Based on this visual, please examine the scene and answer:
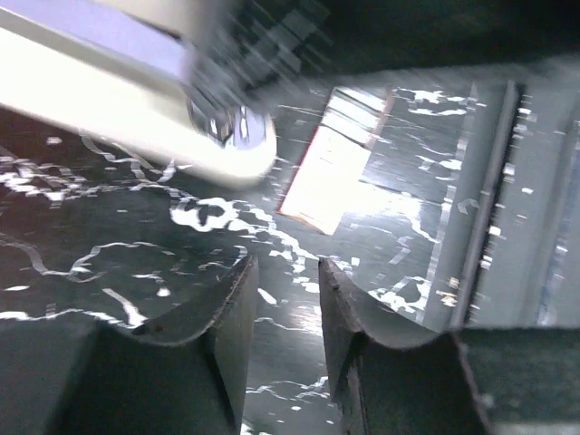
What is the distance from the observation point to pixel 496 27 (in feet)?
0.200

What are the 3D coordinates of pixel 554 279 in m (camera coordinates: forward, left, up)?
(0.292, -0.219, -0.049)

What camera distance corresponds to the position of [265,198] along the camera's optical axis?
0.258m

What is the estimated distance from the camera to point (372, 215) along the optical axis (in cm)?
27.0

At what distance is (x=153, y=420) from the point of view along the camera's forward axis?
0.061m

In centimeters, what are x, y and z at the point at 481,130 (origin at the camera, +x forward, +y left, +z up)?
(28.1, -15.3, 7.3)

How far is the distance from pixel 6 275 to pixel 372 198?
261mm

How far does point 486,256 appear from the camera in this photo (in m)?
0.286

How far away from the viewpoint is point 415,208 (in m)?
0.275

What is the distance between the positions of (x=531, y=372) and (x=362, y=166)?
0.795 feet

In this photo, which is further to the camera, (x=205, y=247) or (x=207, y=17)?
(x=205, y=247)

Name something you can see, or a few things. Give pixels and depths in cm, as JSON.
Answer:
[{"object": "stapler", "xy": [137, 119], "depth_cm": 9.6}]

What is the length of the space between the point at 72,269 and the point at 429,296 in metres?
0.265

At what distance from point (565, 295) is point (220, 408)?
0.313 metres

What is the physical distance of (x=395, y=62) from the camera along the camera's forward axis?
7.1 centimetres

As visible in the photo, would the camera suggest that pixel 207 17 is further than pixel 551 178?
No

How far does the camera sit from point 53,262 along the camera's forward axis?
9.39 inches

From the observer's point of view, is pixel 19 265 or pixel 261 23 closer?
pixel 261 23
